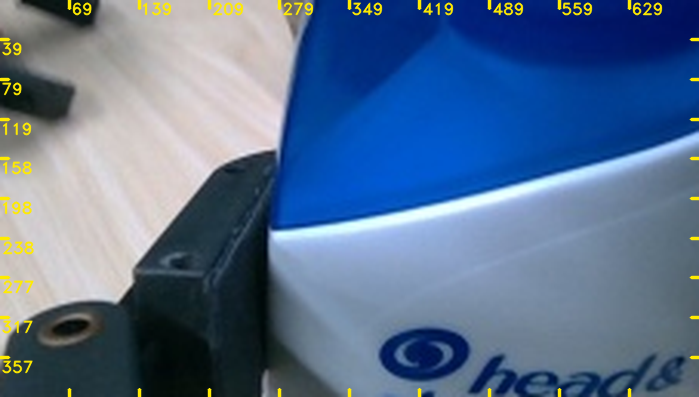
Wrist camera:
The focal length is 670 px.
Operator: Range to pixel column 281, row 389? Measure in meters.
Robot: 0.088 m
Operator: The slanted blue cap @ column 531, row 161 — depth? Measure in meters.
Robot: 0.065 m
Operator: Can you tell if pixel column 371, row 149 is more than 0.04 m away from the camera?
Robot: Yes
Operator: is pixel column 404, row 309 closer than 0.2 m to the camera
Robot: Yes
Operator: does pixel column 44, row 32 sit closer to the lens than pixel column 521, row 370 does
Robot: No
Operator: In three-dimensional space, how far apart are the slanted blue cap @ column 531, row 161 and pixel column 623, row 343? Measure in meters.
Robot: 0.023 m
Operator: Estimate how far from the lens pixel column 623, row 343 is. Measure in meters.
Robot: 0.070 m
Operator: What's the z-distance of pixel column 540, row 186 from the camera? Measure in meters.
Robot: 0.065 m
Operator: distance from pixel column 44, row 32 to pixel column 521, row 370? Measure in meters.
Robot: 0.432 m
